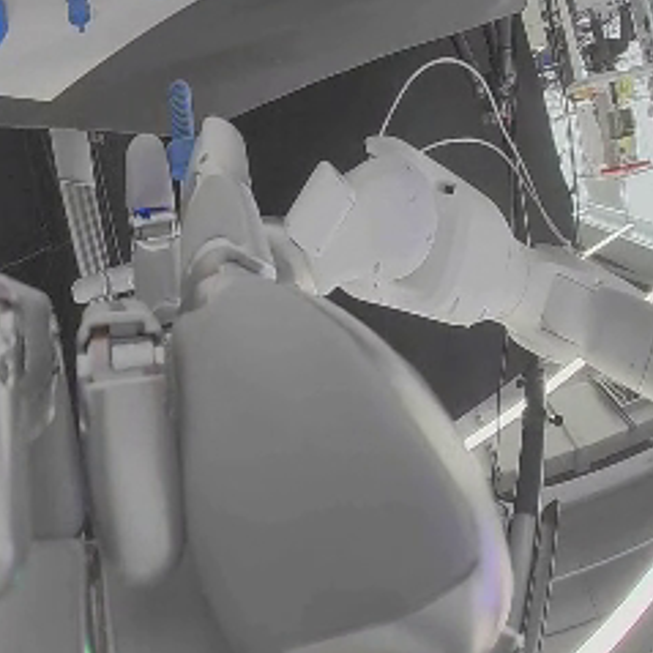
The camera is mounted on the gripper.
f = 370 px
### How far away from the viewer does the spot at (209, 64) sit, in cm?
I'd estimate 38.1cm.

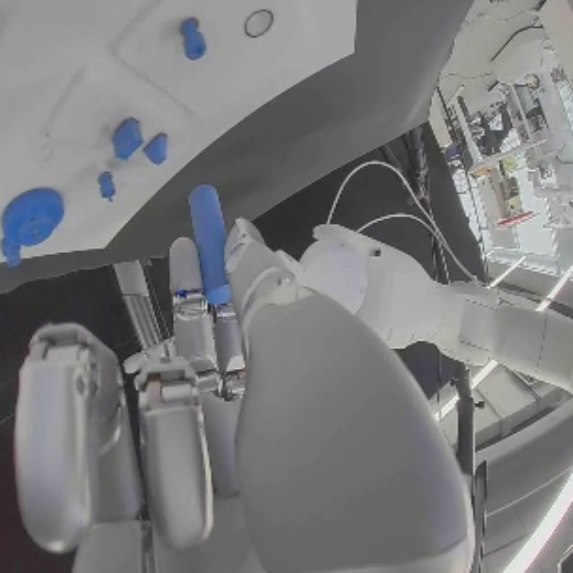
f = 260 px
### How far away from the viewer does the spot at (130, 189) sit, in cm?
I'd estimate 25.9cm.

